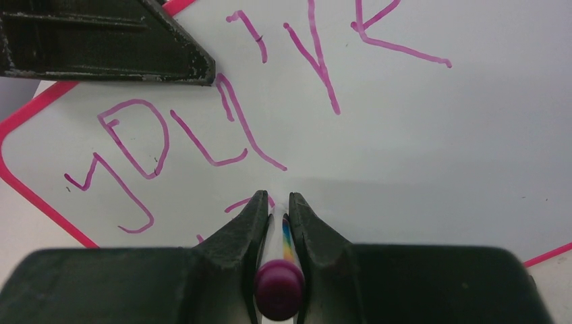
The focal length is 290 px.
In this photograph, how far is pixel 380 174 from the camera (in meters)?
0.18

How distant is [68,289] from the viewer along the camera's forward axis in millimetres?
30

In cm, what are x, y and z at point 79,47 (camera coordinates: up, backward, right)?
(4.8, -12.2, -8.6)

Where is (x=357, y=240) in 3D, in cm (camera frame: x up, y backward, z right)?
(-5.3, -19.7, 5.0)

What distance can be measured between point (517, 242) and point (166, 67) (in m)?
0.26

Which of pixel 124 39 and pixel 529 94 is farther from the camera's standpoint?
pixel 529 94

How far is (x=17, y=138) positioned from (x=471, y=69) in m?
0.24

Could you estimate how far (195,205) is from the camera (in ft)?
0.58

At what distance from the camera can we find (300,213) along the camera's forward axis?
10.8 cm

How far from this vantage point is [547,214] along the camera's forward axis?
202mm

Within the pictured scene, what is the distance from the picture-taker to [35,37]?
11.5 cm

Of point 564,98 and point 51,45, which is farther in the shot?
point 564,98

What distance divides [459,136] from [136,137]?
7.24 inches

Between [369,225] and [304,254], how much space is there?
0.13 metres

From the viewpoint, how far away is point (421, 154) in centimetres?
17.5

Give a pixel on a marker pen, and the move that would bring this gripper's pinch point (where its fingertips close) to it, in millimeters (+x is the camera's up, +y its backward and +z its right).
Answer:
[280, 291], offset (-15, 76, 2)

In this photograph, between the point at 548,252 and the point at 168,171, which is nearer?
the point at 168,171

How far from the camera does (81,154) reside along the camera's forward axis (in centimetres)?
15.7
